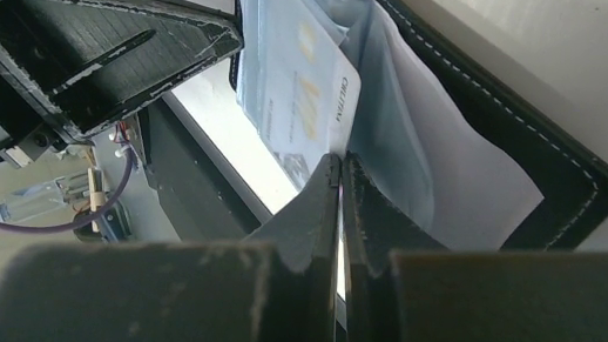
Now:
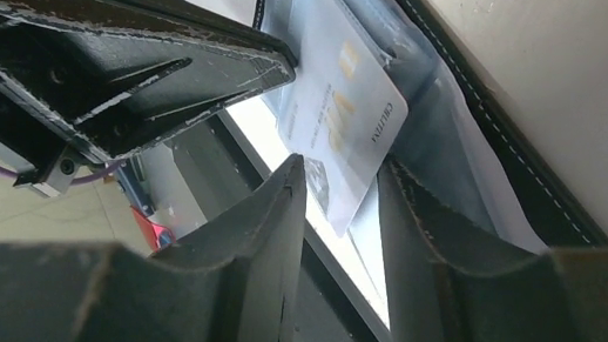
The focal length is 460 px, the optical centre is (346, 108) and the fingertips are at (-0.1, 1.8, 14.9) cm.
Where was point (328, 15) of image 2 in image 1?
[284, 0]
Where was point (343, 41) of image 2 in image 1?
[299, 22]
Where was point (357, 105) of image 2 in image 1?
[320, 86]
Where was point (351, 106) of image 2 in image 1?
[316, 89]
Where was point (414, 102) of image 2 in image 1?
[361, 62]
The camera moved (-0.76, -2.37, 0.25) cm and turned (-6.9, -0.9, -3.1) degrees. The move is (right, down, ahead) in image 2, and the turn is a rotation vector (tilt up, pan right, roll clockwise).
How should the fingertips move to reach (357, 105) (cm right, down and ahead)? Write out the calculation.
In image 1: (320, 86)
Lens distortion: small
Without the rotation = (320, 86) rotated by (6.9, 0.9, 3.1) degrees = (330, 29)
Disparity in y = 29 - 105 = -76 px
Pixels from centre = 29 - 108 = -79 px
Depth = (focal length * move down - pixels from centre * move ahead) / disparity = (460 * (-2.37) - (-79) * 0.25) / (-76) = (-1090.2 - (-19.75)) / (-76) = -1070.45 / (-76) = 14.1 cm
Right of the camera = (x - centre x) * depth / focal length = (357 - 346) * 14.1 / 460 = 0.3 cm
Down from the camera = (y - centre y) * depth / focal length = (105 - 108) * 14.1 / 460 = -0.1 cm
Offset = (right, down, depth) - fingertips = (0.3, -0.1, 14.1) - (-0.1, 1.8, 14.9) = (0.4, -1.9, -0.8) cm
Between the fingers? no
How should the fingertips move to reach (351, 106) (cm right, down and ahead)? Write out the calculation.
In image 1: (316, 89)
Lens distortion: small
Without the rotation = (316, 89) rotated by (6.9, 0.9, 3.1) degrees = (326, 32)
Disparity in y = 32 - 106 = -74 px
Pixels from centre = 32 - 108 = -76 px
Depth = (focal length * move down - pixels from centre * move ahead) / disparity = (460 * (-2.37) - (-76) * 0.25) / (-74) = (-1090.2 - (-19)) / (-74) = -1071.2 / (-74) = 14.5 cm
Right of the camera = (x - centre x) * depth / focal length = (351 - 346) * 14.5 / 460 = 0.2 cm
Down from the camera = (y - centre y) * depth / focal length = (106 - 108) * 14.5 / 460 = -0.1 cm
Offset = (right, down, depth) - fingertips = (0.2, -0.1, 14.5) - (-0.1, 1.8, 14.9) = (0.3, -1.9, -0.4) cm
Between the fingers? maybe
